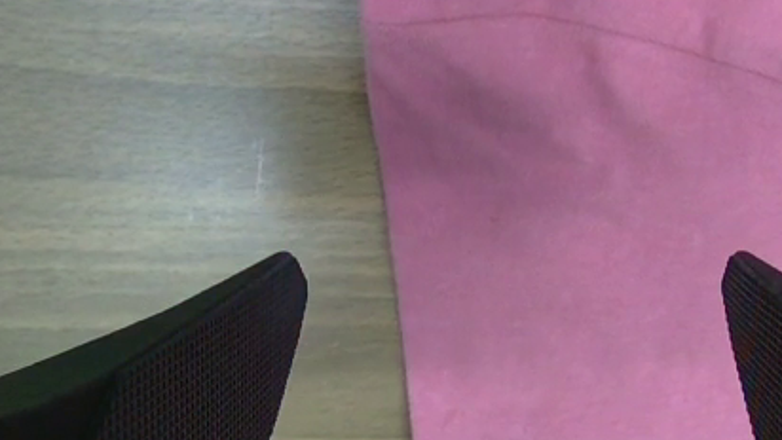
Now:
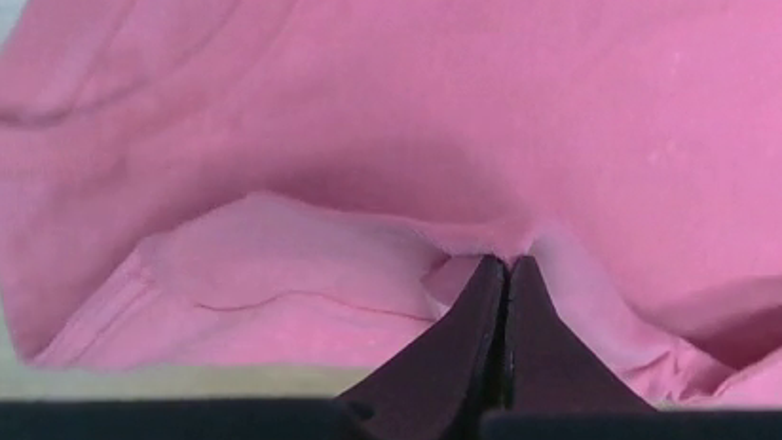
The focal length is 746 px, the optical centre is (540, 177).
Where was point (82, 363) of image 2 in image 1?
hidden
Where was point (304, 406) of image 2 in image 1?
on the gripper
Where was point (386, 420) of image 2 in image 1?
on the gripper
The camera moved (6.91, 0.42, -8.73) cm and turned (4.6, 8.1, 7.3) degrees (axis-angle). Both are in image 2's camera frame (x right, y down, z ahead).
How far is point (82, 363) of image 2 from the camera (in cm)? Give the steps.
Match in image 1: hidden, so can't triangulate
Depth: about 26.5 cm
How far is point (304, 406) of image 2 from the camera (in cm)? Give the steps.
Match in image 1: it moves with the camera, so can't triangulate
Depth: about 3.5 cm
